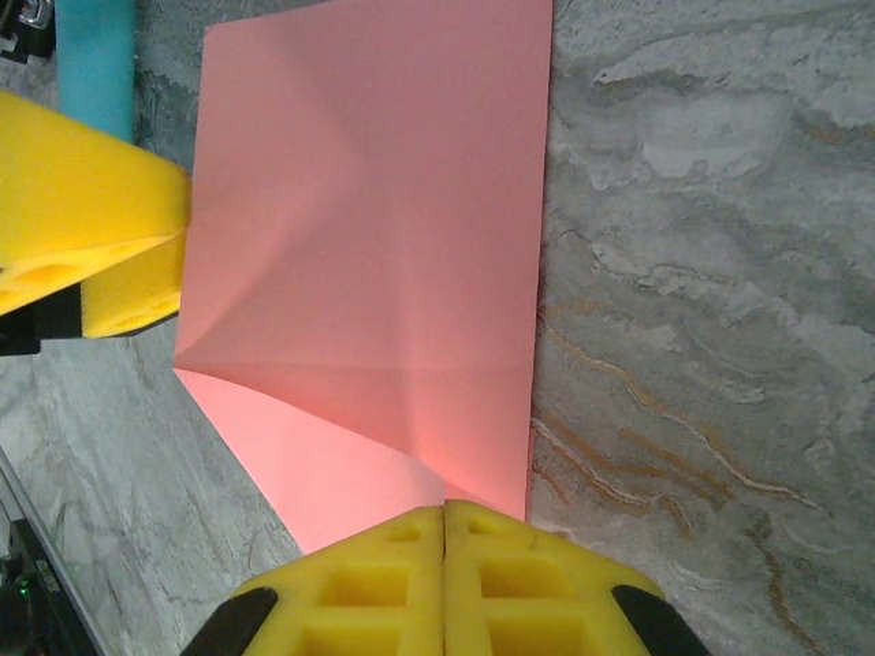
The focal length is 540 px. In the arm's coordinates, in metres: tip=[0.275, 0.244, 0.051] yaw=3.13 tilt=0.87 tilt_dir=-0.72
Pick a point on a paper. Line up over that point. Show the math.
Paper: at (357, 342)
Going straight down, the gripper lands at: (549, 494)
Offset right in the picture: about -0.043 m
Offset up in the picture: about 0.036 m
Picture right, in the arm's axes = (cos(yaw), sin(yaw)) = (cos(3.13), sin(3.13)) = (-1.000, 0.012)
Picture up, in the arm's axes = (-sin(yaw), cos(yaw)) = (-0.012, -1.000)
Move = offset right * picture right + offset up * picture up = -0.043 * (-1.000, 0.012) + 0.036 * (-0.012, -1.000) = (0.043, -0.037) m
New position = tip + move = (0.275, 0.244) + (0.043, -0.037) = (0.318, 0.207) m
Length of the move = sqrt(0.043^2 + (-0.037)^2) = 0.057 m
Lined up already (within 0.02 m)? 0.057 >= 0.02, so no
